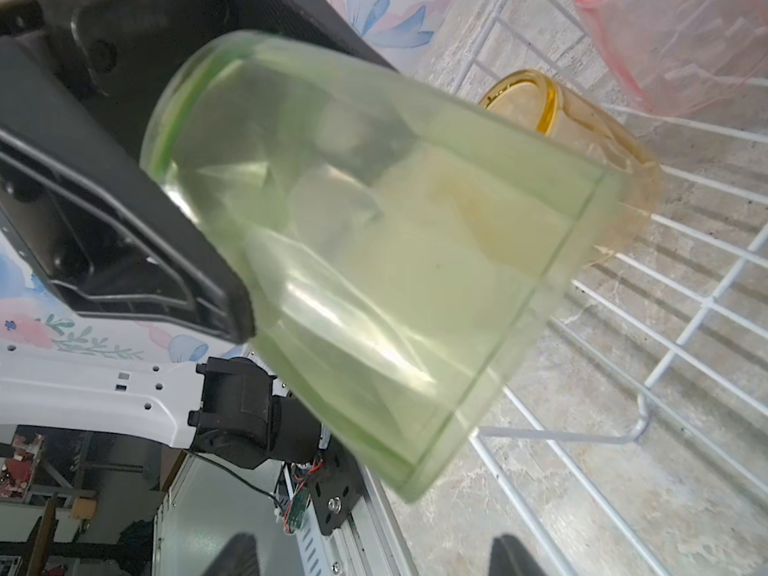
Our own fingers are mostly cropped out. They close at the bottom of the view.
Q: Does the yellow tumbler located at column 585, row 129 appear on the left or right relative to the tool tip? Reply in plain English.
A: From what I can see, right.
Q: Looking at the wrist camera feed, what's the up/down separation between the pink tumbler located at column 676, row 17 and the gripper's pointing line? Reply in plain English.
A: Offset is 10.4 centimetres up.
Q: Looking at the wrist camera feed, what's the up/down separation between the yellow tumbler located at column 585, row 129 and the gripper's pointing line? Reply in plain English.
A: About 5.7 centimetres up.
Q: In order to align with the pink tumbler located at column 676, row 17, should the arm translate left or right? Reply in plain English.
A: Right!
